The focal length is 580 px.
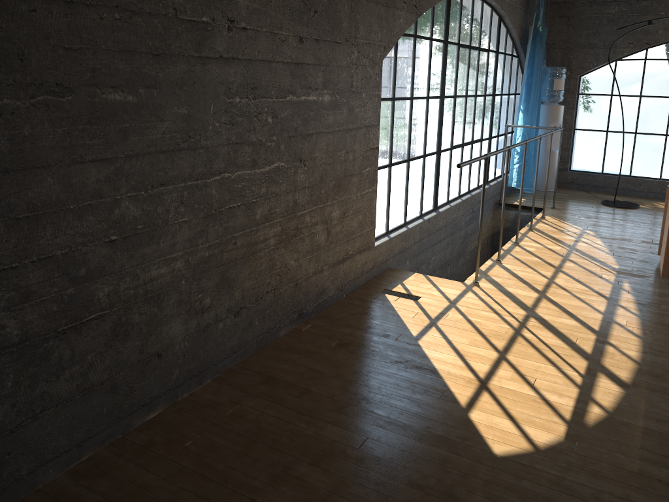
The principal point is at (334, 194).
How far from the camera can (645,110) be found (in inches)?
785

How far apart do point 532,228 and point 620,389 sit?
271cm

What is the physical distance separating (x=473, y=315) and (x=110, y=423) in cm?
196

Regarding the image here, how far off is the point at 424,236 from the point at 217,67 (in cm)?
267

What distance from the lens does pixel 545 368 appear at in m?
2.62

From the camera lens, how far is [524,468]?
1.94m

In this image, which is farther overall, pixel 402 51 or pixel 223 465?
pixel 402 51

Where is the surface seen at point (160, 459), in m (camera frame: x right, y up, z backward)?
(-0.58, -0.89, -1.93)

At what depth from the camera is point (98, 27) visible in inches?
69.7

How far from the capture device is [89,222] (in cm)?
183

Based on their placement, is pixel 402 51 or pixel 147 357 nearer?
pixel 147 357

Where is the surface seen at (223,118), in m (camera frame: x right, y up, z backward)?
(-0.45, 0.31, -2.31)

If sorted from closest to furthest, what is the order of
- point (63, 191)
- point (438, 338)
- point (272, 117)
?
point (63, 191), point (272, 117), point (438, 338)

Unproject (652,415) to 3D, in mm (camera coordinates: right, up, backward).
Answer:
(1254, -869, -2276)

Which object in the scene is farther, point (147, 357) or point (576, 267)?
point (576, 267)

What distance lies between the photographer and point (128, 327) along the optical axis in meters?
2.02

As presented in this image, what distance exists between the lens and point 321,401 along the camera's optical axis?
2305mm

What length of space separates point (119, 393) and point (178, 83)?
3.66 feet

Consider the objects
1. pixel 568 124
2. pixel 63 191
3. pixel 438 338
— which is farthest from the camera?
pixel 568 124

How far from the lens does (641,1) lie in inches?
255

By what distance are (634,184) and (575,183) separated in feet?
2.09

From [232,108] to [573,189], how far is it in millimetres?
5872

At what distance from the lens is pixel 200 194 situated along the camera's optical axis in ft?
7.38
